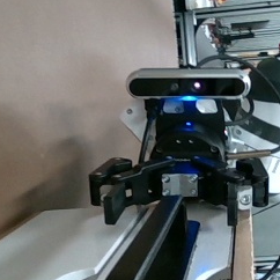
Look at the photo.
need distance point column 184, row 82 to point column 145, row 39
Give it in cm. My estimate is 65.4 centimetres.
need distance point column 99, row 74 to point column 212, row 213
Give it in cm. My estimate is 38.2 centimetres.
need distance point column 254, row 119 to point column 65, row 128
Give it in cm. My estimate is 22.1 centimetres.
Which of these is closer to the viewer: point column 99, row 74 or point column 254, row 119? Going with point column 254, row 119.
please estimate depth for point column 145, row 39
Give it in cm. It's roughly 101.8 centimetres from the lens.
